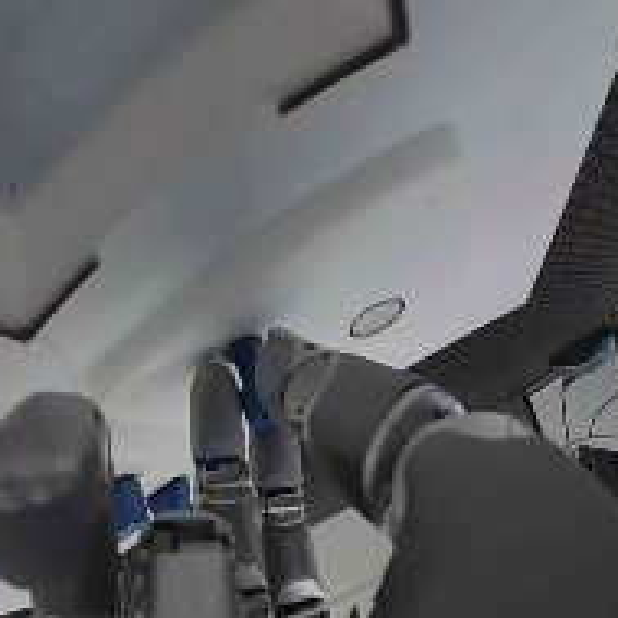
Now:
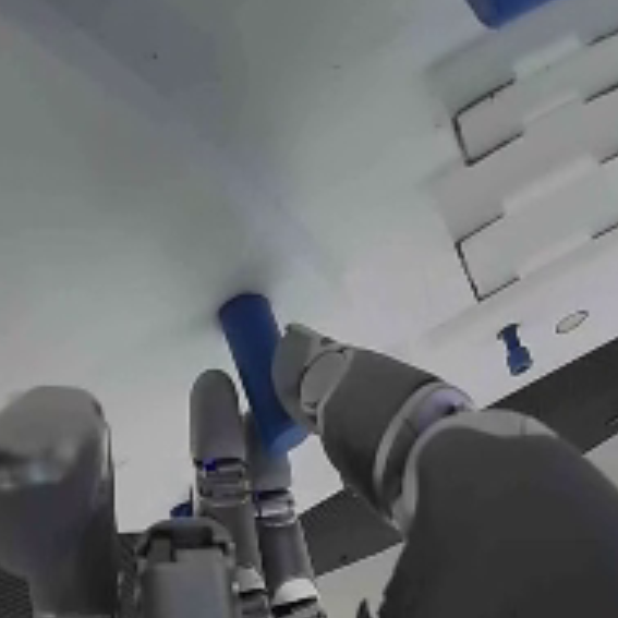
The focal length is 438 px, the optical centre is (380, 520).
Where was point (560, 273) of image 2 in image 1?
[316, 230]
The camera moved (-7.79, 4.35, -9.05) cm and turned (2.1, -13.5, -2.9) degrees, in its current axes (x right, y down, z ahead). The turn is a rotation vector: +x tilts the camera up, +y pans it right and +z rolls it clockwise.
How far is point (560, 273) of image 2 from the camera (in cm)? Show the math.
Same point in image 1: (316, 230)
Lens distortion: too large to triangulate
Depth by eye ≈ 19.3 cm
